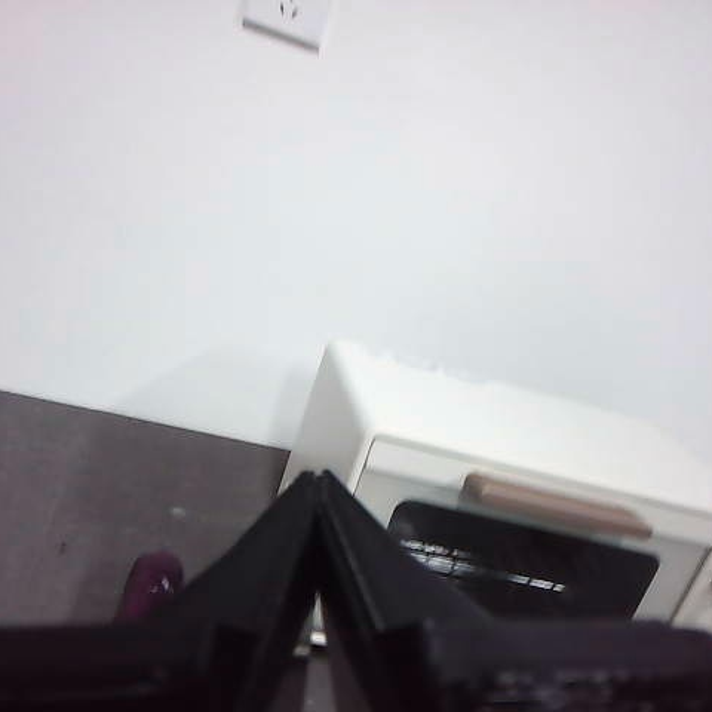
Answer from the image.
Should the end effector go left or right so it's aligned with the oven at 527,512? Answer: right
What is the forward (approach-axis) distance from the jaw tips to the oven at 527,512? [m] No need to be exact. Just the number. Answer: 0.29
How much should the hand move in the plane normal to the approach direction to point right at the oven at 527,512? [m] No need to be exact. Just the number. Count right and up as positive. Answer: 0.14, -0.19
